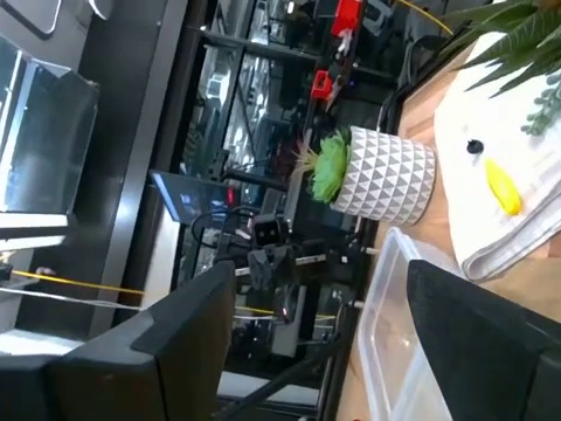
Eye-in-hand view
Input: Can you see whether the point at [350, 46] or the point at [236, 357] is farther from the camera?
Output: The point at [236, 357]
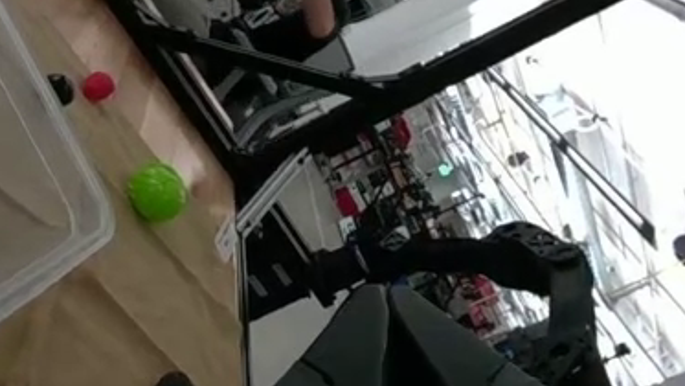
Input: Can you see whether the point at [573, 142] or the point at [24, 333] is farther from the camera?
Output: The point at [573, 142]
